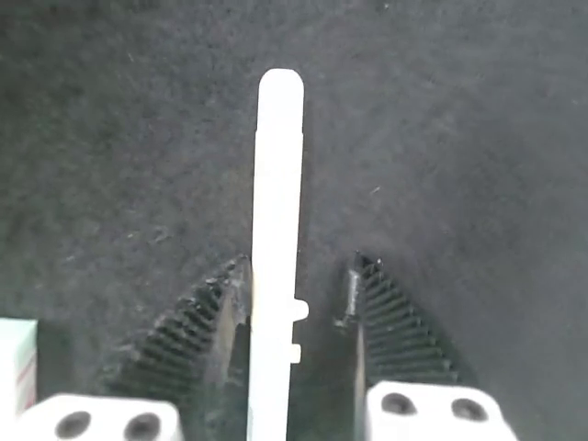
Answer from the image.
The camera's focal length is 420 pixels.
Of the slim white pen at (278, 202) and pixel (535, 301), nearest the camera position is the slim white pen at (278, 202).
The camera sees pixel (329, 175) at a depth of 0.120 m.
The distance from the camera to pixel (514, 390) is 0.150 m.
